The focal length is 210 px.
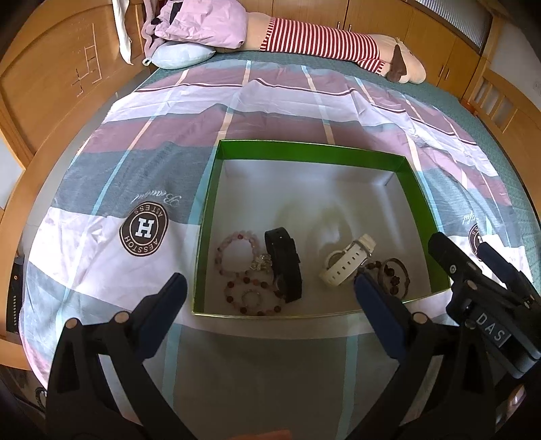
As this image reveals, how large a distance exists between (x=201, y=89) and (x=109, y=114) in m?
0.29

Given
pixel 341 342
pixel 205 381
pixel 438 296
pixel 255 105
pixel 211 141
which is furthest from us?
pixel 255 105

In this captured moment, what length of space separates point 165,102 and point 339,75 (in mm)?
533

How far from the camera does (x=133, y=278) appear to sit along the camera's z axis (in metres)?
0.22

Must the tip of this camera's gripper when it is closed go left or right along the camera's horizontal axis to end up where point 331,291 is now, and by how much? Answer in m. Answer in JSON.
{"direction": "right", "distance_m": 0.075}

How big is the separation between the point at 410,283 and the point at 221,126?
16.74 inches

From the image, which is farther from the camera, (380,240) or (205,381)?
(380,240)

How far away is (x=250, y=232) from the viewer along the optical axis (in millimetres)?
266

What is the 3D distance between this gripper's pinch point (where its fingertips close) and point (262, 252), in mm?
124

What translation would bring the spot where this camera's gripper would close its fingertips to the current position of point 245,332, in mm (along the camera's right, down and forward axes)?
(-27, 94, 74)

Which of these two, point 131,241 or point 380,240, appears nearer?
point 131,241

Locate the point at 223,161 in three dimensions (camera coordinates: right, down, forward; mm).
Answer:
(-65, -75, 274)

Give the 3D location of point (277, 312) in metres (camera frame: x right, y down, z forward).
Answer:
(0.008, 0.108, 0.217)

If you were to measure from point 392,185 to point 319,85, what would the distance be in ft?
1.32

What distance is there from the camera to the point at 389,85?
2.053ft

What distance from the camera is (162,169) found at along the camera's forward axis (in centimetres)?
31.0

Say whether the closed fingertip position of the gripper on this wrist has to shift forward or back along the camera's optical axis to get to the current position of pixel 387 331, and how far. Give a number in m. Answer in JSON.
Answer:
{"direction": "back", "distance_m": 0.060}

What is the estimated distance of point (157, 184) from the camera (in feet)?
0.96

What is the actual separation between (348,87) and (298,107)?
211 mm

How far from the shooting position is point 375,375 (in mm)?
175

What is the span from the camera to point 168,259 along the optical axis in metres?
0.24

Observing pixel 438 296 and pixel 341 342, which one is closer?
pixel 341 342

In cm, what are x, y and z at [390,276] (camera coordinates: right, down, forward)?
(16.3, 8.3, 24.2)

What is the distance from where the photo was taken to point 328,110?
0.44 metres

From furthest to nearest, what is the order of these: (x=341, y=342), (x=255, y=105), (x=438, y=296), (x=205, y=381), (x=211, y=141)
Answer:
1. (x=255, y=105)
2. (x=211, y=141)
3. (x=438, y=296)
4. (x=341, y=342)
5. (x=205, y=381)

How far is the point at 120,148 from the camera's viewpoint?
34.1cm
